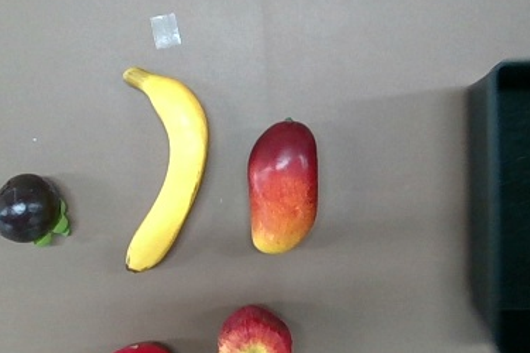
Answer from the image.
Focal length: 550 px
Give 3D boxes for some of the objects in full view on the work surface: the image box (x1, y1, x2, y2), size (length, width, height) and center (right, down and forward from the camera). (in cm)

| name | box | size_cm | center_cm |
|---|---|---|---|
| yellow banana | [123, 68, 208, 273] | [18.5, 7.3, 3.3] | [-9.1, -0.7, 50.8] |

